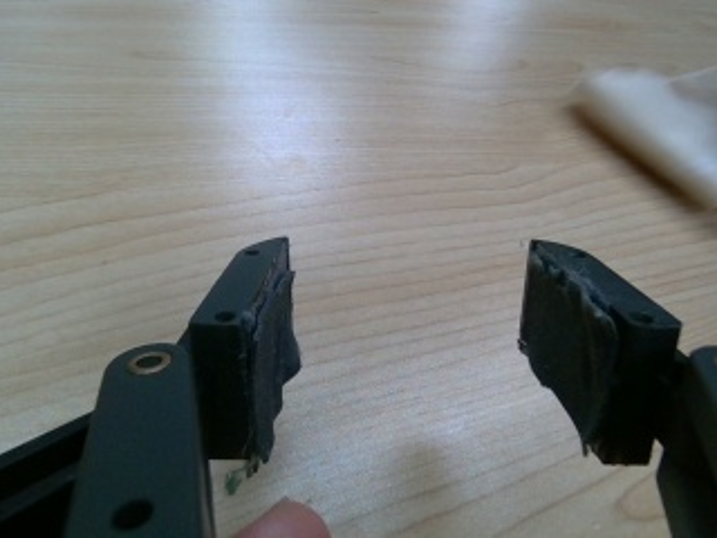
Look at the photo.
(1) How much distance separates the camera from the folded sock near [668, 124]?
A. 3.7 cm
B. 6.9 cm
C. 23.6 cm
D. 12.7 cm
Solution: C. 23.6 cm
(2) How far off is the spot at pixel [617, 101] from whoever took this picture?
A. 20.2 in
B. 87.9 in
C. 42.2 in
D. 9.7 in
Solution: D. 9.7 in
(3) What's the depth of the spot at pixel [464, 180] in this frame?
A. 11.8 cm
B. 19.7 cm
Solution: B. 19.7 cm
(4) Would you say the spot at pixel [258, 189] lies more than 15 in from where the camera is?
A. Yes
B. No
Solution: B. No
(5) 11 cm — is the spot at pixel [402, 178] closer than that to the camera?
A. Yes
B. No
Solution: B. No
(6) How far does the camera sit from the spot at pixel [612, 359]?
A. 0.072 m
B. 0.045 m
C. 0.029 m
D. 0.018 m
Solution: A. 0.072 m
